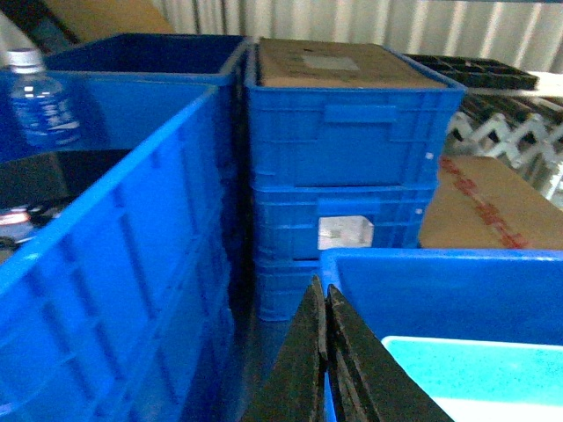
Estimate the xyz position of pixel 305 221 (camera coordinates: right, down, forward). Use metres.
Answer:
(0.027, 0.003, 0.606)

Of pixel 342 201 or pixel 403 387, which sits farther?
pixel 342 201

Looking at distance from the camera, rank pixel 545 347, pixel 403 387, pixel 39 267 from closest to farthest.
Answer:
pixel 403 387 < pixel 39 267 < pixel 545 347

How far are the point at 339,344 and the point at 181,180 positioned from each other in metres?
0.348

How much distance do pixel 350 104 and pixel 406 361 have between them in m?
0.344

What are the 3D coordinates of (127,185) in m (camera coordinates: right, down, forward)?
(-0.122, -0.025, 0.267)

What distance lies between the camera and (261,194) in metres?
0.569

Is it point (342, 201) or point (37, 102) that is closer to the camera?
point (37, 102)

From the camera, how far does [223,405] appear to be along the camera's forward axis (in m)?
0.608

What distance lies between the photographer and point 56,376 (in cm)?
20.9

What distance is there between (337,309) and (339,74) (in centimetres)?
57.4

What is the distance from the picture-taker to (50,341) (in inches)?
7.90

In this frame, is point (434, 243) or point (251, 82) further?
point (434, 243)

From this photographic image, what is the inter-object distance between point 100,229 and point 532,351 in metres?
0.437

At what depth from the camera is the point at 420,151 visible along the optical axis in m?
0.563

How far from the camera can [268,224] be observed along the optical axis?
0.603 m

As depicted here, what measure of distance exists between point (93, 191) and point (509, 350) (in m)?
0.430

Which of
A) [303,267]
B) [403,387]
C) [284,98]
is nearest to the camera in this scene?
[403,387]

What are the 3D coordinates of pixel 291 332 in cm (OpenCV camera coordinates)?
(0.0, 2.5, 7.9)

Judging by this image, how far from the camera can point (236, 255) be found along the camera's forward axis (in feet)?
2.305

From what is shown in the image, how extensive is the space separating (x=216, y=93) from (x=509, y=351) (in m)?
0.465

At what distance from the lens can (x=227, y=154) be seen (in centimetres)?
58.2

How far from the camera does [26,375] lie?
0.616 feet
